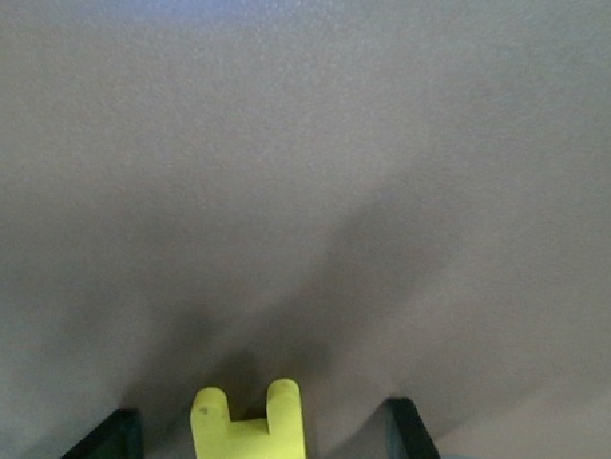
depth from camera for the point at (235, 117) About 4.9 inches from the camera.
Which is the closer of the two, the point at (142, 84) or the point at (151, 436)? It's the point at (142, 84).
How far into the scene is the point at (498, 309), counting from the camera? Its depth is about 5.7 inches.
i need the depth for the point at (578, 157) 5.3 inches or so.
